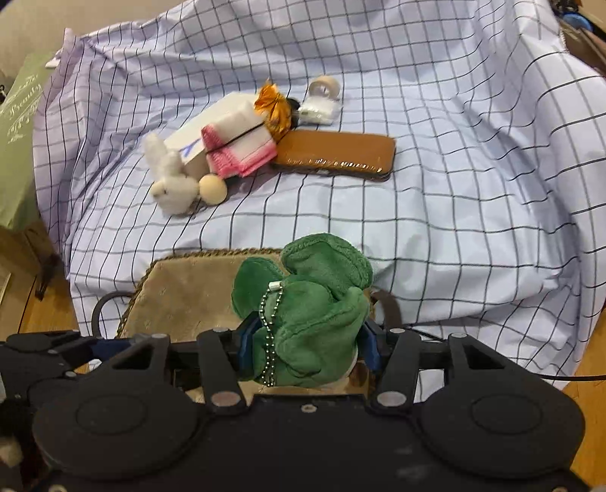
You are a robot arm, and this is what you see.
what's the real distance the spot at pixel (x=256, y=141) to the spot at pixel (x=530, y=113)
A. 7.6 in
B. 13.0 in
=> B.
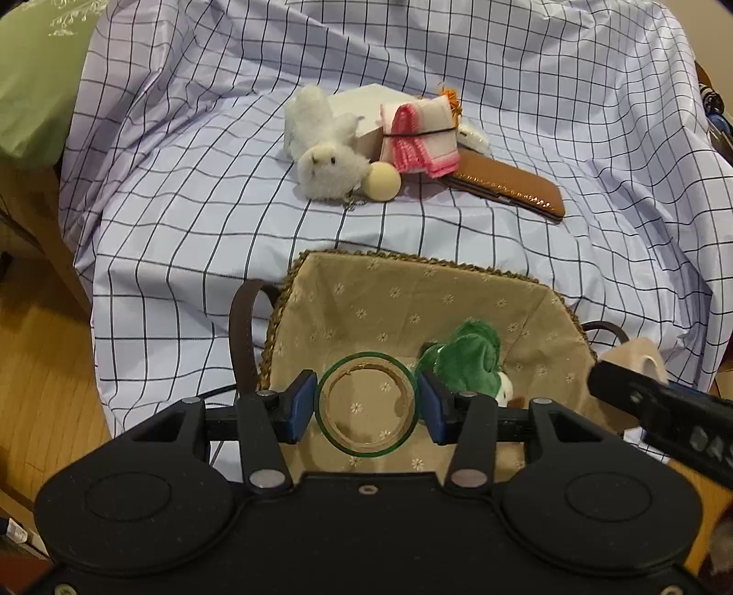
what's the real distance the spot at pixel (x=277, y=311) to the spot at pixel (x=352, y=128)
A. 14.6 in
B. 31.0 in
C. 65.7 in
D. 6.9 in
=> D.
